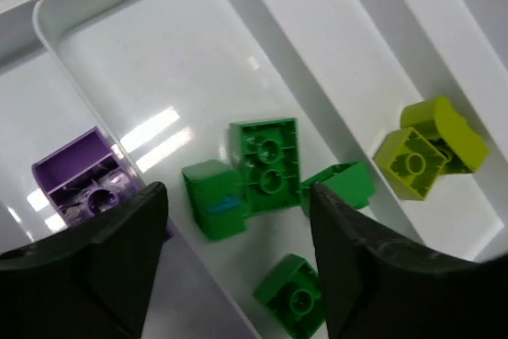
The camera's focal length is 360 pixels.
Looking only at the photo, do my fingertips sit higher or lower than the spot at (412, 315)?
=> higher
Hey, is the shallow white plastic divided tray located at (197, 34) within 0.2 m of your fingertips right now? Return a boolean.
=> true
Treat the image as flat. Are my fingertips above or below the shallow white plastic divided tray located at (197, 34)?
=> below
